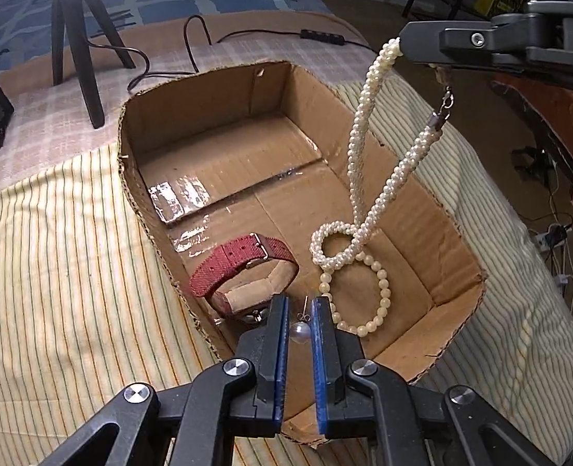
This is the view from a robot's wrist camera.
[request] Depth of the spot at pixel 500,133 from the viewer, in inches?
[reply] 41.5 in
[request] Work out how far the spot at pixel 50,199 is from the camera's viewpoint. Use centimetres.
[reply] 22.4 cm
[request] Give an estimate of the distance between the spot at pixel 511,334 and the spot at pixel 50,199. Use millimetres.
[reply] 440 mm
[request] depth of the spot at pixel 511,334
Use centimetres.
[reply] 23.9 cm
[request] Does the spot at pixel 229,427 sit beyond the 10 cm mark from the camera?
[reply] No
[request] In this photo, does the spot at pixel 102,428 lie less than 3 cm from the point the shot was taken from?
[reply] No
